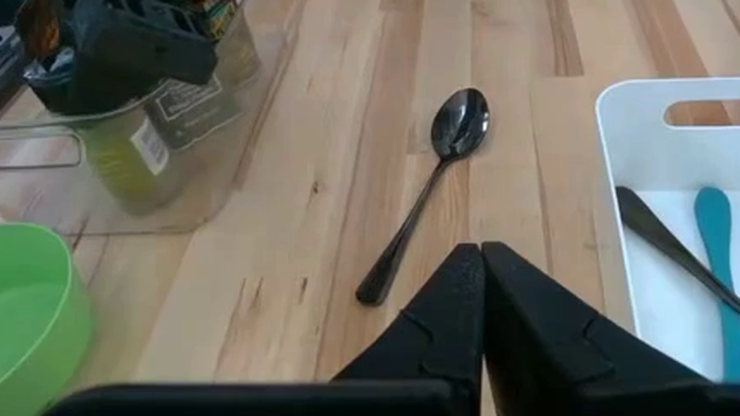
Suppose a tracker confused the two and placed the teal spoon at (713, 204) at the dark metal spoon at (459, 126)'s location. In the image, is its error toward the left or right?
Answer: Left
With x increasing toward the image's left edge, which of the teal spoon at (713, 204) or the dark metal spoon at (459, 126) has the smaller x?
Answer: The teal spoon
In pixel coordinates where y counts downward from the top row, which of the teal spoon at (713, 204) or the dark metal spoon at (459, 126) has the larger y value?
Answer: The teal spoon
